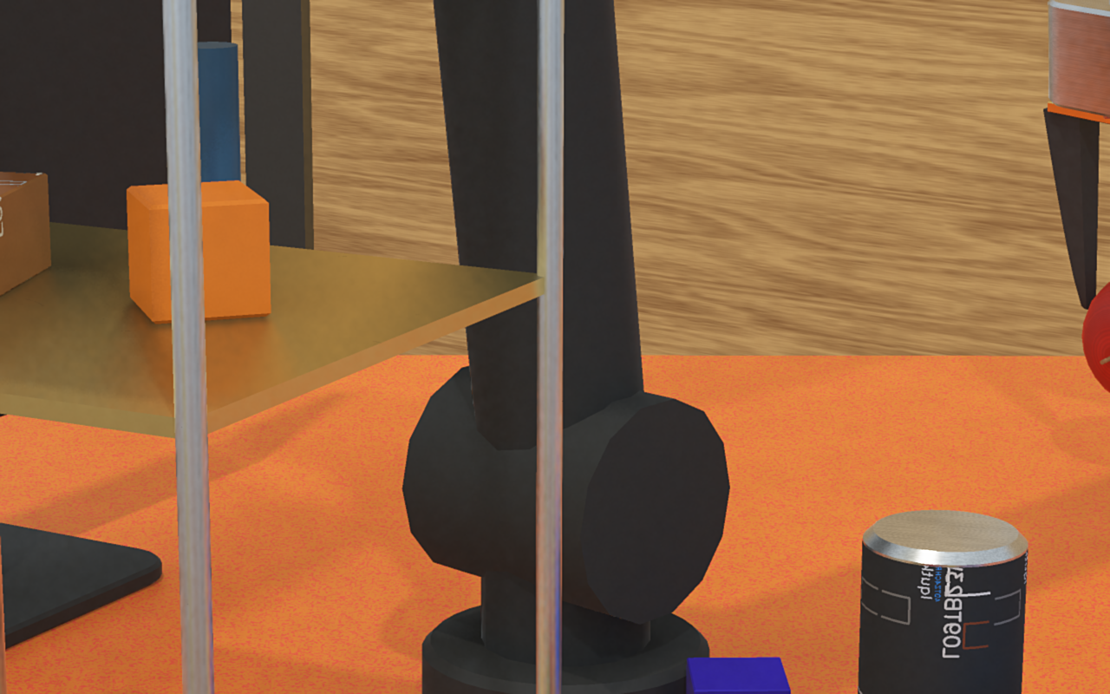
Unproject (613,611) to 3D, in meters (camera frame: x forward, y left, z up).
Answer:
(1.184, -0.025, -0.113)

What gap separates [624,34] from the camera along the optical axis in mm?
4050

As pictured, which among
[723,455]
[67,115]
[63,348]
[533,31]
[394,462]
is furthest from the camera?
[394,462]

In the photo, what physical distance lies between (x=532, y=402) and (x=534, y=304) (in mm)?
44

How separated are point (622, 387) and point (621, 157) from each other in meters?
0.10

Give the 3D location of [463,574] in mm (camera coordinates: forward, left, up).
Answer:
(1449, 48, -119)

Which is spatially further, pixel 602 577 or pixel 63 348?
pixel 602 577

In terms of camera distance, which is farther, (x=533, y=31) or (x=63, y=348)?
(x=533, y=31)

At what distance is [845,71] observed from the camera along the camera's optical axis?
12.610 ft

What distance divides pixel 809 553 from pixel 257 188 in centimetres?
150.9

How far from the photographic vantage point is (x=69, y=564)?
4.697 feet

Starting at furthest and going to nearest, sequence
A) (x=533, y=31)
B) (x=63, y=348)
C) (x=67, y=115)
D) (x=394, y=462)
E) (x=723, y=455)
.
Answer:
(x=394, y=462), (x=67, y=115), (x=723, y=455), (x=533, y=31), (x=63, y=348)

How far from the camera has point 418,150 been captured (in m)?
4.32

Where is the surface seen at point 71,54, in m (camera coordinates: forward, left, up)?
(1.449, 0.253, 0.153)

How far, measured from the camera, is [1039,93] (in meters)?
3.67

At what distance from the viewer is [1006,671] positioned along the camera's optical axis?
3.612 ft

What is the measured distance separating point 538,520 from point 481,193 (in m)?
0.18

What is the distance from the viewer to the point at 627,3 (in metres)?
4.04

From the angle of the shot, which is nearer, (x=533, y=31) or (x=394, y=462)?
(x=533, y=31)

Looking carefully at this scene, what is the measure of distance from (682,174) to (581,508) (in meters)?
2.90

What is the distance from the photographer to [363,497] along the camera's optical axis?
5.208 ft

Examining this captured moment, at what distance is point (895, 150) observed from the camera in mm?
3820

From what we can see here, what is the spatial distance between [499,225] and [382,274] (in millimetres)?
153
